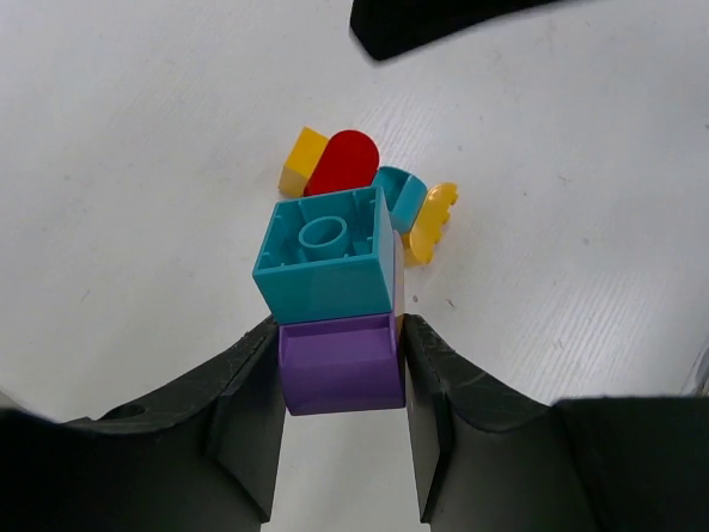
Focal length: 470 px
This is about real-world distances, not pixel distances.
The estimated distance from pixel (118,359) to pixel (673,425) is 15.0 in.
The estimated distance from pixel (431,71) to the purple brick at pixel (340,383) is 13.5 in.
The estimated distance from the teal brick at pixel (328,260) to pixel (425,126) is 11.9 in.
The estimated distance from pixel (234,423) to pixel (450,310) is 11.5 in.
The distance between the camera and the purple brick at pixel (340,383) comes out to 4.7 in.
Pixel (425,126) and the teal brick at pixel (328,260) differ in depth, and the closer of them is the teal brick at pixel (328,260).
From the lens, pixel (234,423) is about 3.2 in away.
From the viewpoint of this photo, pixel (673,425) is 1.3 in away.
